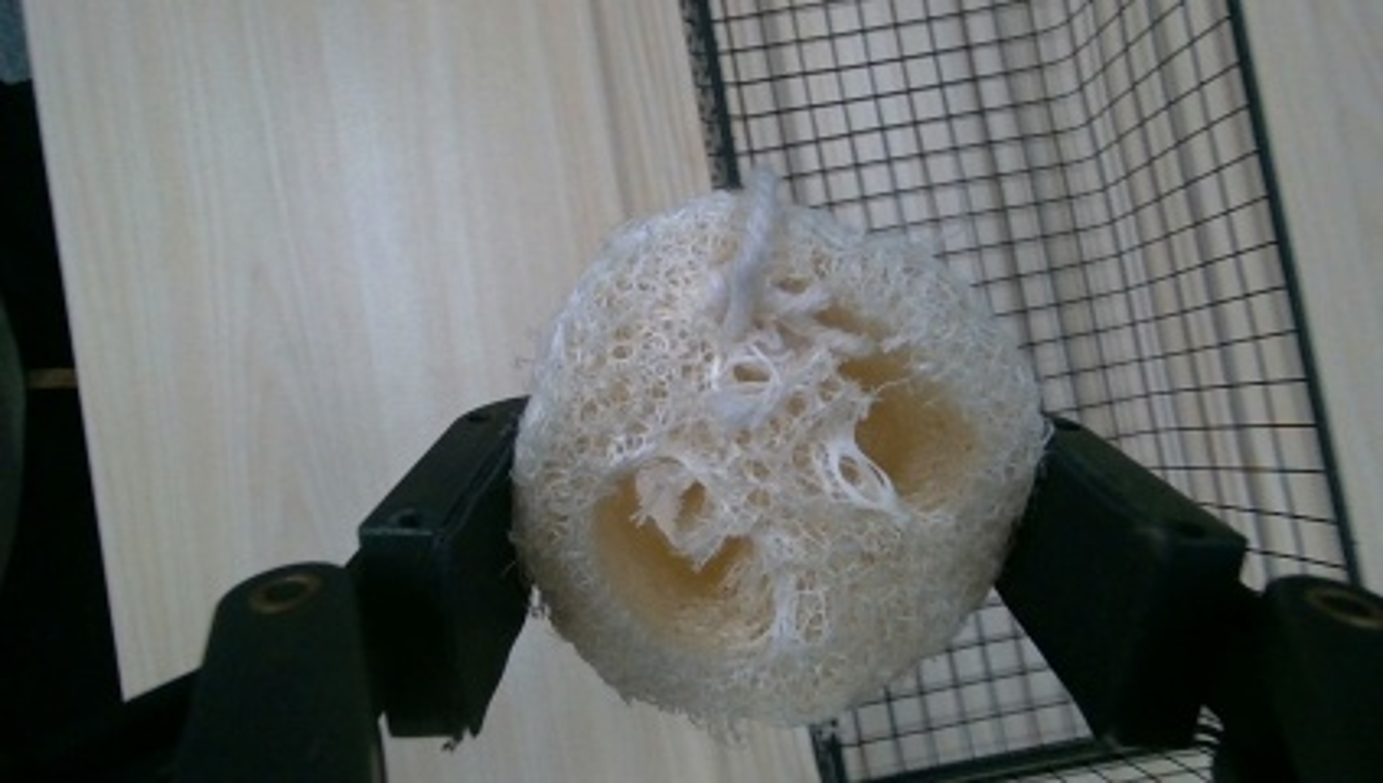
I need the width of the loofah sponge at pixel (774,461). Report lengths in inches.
Best guess: 2.0 inches.
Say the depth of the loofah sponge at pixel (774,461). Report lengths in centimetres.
I'd estimate 6.6 centimetres.
